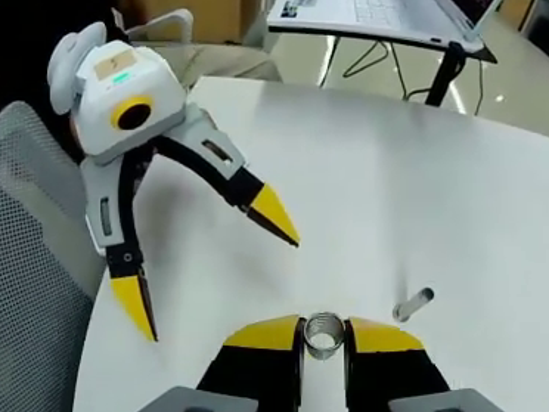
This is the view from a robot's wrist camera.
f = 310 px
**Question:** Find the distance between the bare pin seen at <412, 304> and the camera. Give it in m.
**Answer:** Approximately 0.225m.

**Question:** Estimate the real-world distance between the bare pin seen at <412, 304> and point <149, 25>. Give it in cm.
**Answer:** Approximately 107.6cm.

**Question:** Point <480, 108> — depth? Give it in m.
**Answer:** Approximately 1.812m.

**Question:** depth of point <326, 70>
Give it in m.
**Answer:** Approximately 1.901m.

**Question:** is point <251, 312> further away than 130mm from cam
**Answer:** Yes.

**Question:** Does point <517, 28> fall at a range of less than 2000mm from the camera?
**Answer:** No.

